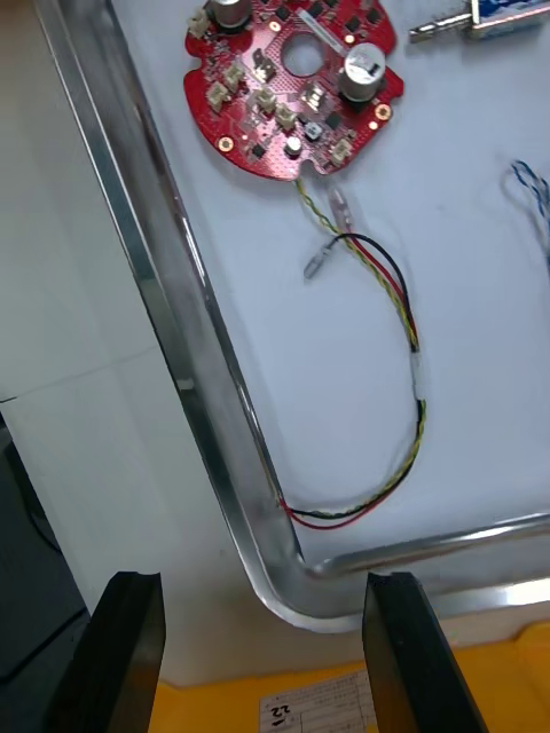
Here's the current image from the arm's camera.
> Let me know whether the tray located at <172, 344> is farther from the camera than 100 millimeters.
Yes.
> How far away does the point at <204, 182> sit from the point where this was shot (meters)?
I'd say 0.21 meters.
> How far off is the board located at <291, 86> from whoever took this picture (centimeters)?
Approximately 19 centimeters.
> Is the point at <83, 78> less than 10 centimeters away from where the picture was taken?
No.
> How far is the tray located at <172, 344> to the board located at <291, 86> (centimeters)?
12 centimeters or so.
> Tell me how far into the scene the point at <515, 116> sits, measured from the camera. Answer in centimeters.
The point at <515, 116> sits about 19 centimeters away.
